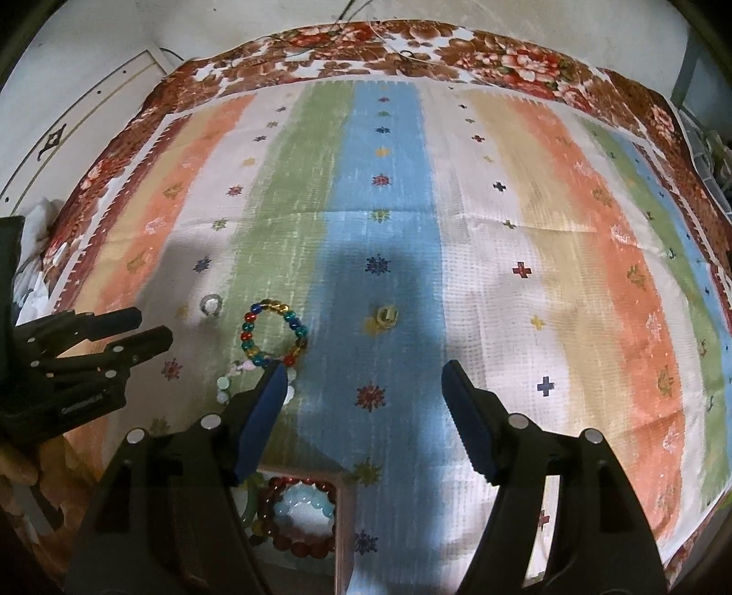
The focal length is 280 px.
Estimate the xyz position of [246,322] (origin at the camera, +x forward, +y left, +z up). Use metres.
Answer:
(0.235, 0.107, -0.024)

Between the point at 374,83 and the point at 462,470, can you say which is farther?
the point at 374,83

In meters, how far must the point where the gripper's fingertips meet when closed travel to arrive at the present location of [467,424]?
0.06

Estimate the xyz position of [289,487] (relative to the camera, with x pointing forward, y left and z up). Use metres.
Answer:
(0.166, 0.056, -0.141)

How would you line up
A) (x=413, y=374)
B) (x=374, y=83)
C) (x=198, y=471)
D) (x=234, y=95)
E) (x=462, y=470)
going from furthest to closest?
(x=234, y=95) > (x=374, y=83) > (x=413, y=374) > (x=462, y=470) > (x=198, y=471)

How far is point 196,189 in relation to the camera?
0.33 meters

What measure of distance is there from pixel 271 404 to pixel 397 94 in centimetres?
53.2

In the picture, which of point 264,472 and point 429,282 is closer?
point 264,472

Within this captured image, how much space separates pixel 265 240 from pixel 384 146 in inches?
8.02

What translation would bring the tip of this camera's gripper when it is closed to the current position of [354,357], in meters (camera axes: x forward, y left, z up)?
(0.089, 0.010, -0.012)

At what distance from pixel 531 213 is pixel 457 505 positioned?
301 millimetres

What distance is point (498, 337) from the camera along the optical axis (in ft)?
0.70

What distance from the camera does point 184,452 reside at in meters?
0.06

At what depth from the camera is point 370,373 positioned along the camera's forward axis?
21.1 cm

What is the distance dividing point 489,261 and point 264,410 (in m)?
0.24

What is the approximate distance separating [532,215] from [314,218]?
24.7 centimetres

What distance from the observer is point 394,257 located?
25.8 centimetres

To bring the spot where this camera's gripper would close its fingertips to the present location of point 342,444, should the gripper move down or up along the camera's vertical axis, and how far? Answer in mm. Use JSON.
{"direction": "down", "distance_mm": 73}

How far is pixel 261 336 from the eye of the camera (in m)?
0.23

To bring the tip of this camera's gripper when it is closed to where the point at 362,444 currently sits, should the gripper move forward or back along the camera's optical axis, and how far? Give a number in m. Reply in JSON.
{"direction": "forward", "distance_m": 0.056}

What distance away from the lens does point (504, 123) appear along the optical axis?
1.216 ft

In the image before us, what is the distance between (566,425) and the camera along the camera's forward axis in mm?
169

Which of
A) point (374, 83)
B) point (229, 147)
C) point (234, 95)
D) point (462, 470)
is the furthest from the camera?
point (234, 95)

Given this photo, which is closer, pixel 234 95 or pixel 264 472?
pixel 264 472

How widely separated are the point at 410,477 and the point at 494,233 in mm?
239

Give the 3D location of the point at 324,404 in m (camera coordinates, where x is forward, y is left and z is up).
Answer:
(0.202, 0.032, -0.083)

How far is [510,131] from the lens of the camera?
14.13 inches
